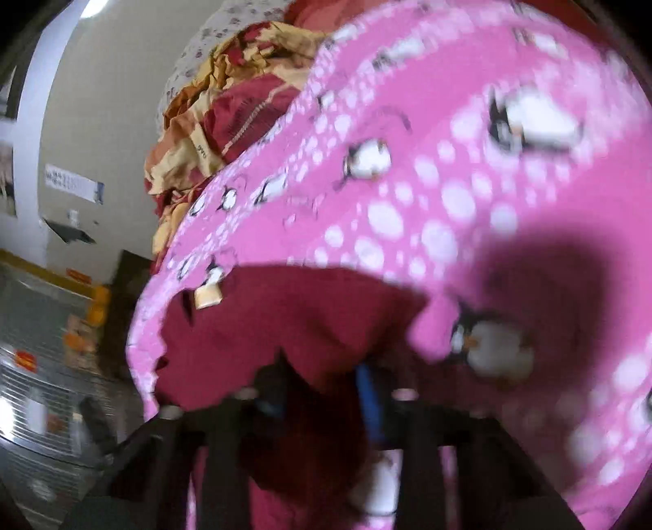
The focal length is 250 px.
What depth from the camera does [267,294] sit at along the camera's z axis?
181 millimetres

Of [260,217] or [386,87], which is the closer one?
[386,87]

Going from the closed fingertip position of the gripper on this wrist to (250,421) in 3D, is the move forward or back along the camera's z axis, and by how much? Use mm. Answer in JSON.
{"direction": "back", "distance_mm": 60}

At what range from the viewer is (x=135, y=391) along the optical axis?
1744mm

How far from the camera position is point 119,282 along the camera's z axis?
1.42 m

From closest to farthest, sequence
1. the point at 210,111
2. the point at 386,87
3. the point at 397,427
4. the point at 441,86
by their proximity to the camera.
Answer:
the point at 397,427, the point at 441,86, the point at 386,87, the point at 210,111

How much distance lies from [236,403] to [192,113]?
2.495ft

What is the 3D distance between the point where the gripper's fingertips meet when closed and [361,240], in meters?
0.07

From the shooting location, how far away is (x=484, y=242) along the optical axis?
0.10 meters

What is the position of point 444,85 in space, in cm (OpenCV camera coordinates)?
(7.3, -11.6, 10.1)

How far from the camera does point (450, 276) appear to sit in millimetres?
117

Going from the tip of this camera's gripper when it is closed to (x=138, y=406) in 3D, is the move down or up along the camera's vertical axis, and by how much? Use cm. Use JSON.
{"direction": "down", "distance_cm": 116.4}

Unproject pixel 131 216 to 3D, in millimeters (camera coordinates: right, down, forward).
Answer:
(-1256, -428, 1260)

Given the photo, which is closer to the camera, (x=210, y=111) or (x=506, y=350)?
(x=506, y=350)

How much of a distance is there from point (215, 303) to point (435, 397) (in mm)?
195

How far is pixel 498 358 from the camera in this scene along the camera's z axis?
9.0cm

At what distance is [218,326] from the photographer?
0.18 m

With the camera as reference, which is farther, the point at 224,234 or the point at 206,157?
the point at 206,157

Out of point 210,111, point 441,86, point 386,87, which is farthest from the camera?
point 210,111

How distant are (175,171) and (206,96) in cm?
23.1

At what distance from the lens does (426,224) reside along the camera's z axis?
12.3 centimetres

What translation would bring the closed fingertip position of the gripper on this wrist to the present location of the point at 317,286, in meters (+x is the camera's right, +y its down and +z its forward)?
(-0.004, -0.033, 0.042)

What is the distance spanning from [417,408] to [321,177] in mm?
175

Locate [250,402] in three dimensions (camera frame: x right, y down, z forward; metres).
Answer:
(-0.024, 0.040, 0.074)

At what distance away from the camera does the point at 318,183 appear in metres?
0.19

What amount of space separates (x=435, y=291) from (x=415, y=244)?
28 millimetres

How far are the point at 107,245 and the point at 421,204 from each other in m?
2.12
